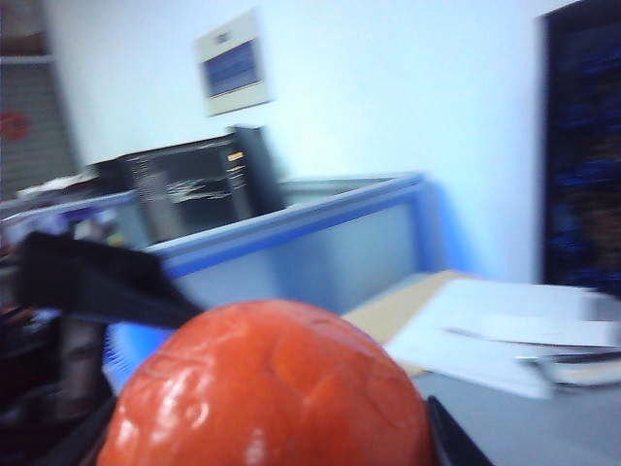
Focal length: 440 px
1. Distance from camera: which is greater, the spot at (98, 136) or the spot at (322, 325)? Use a full sentence.
Of the spot at (98, 136) and the spot at (322, 325), the one with the larger depth is the spot at (98, 136).
2. distance from camera to the spot at (387, 237)? Answer in centimetres. Use a full sentence.
From where the picture was taken, the spot at (387, 237) is about 85.7cm away.
3. At what distance from the camera does the spot at (488, 109) appear? Answer in centimetres. Use a full sentence.
Relative to the camera, the spot at (488, 109) sits at a depth of 81.1cm.
